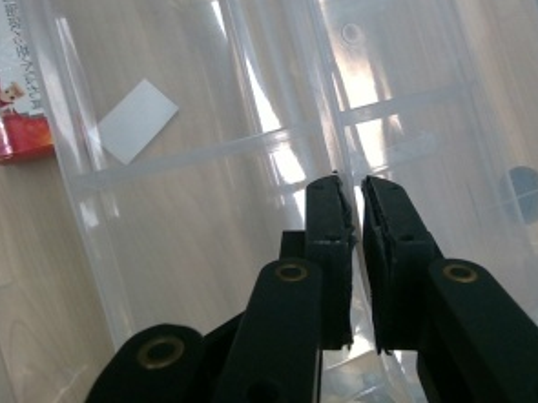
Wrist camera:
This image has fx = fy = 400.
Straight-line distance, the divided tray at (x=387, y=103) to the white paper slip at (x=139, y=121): 0.180 m.
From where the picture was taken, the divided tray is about 0.309 m away.
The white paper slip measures 0.031 m across.
